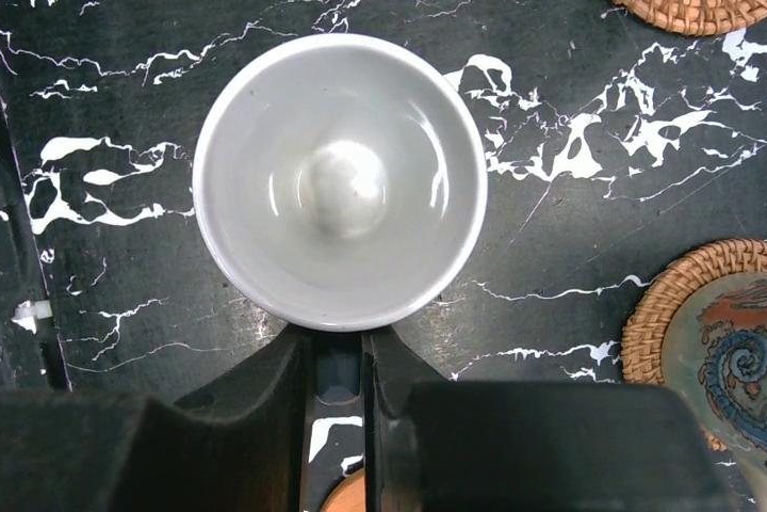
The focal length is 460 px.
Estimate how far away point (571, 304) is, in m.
0.21
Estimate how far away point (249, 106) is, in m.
0.11
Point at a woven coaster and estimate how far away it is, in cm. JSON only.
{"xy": [730, 256], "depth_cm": 20.2}
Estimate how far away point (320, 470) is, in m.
0.22
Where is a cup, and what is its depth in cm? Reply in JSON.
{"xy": [341, 178], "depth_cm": 13.4}
